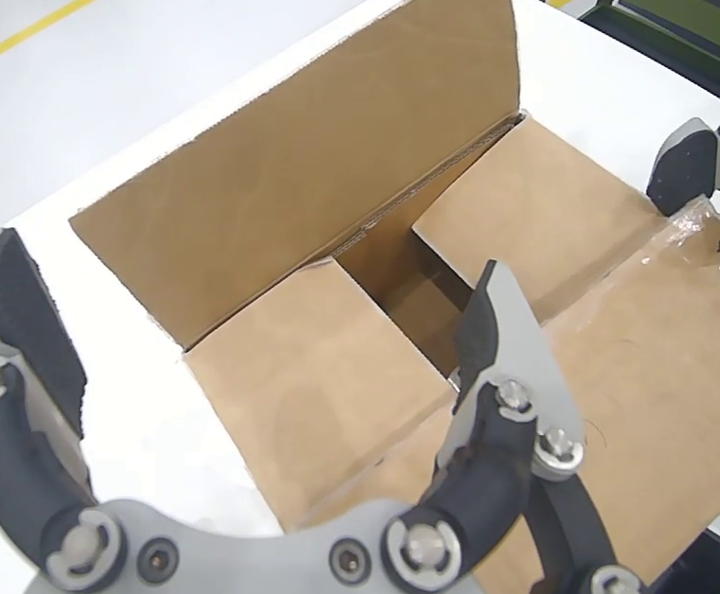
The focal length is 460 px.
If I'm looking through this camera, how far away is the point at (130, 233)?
20.9 cm
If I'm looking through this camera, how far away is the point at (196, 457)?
38.8 cm
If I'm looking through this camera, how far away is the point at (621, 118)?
56.5 cm
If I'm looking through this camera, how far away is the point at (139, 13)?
175.0 cm
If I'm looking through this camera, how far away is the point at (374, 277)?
38.9 cm
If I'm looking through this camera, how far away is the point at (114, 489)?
37.6 cm
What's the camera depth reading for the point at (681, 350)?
28.3 cm
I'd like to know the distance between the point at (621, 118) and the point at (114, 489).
66.6 cm
